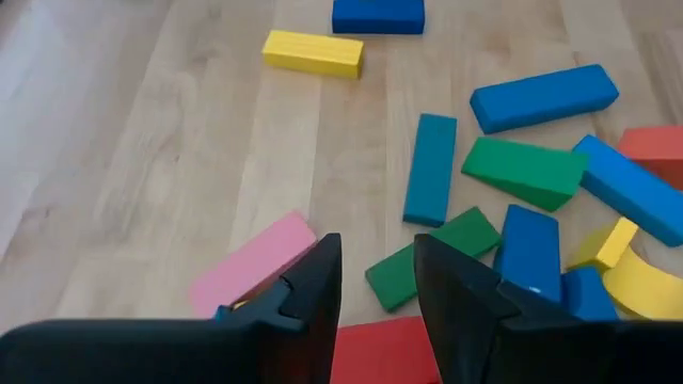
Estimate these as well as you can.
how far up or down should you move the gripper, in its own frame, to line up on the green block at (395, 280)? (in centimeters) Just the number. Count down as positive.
4.9
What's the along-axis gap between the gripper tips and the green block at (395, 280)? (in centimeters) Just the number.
6.0
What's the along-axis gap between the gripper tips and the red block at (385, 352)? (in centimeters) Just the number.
3.2
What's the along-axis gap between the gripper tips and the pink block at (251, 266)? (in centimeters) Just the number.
6.7
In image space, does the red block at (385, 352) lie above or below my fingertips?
below
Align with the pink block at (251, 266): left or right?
left
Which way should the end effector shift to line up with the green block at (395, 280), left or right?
right
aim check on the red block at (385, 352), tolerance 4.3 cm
no
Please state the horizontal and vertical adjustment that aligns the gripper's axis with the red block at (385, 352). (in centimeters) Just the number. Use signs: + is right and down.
(1.0, 7.1)
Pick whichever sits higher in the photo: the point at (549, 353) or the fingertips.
the fingertips
